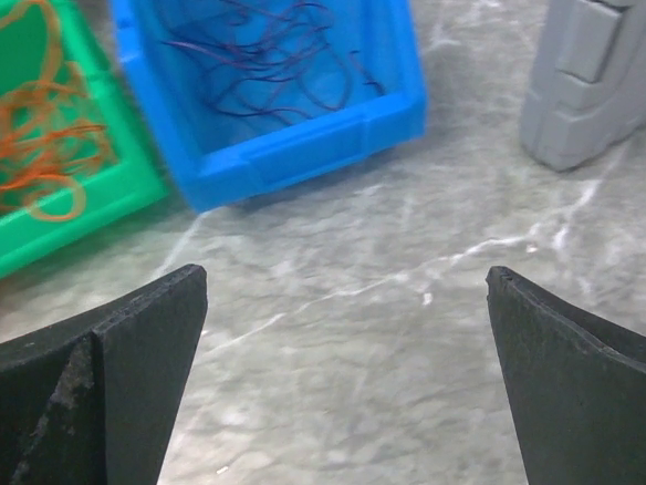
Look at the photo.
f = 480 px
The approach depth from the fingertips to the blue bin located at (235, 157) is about 11.6 cm.
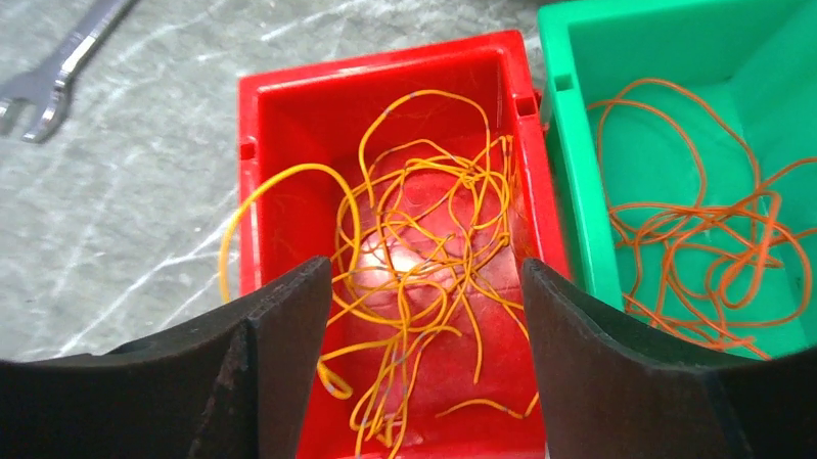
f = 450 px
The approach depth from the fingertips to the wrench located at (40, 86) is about 16.3 cm.
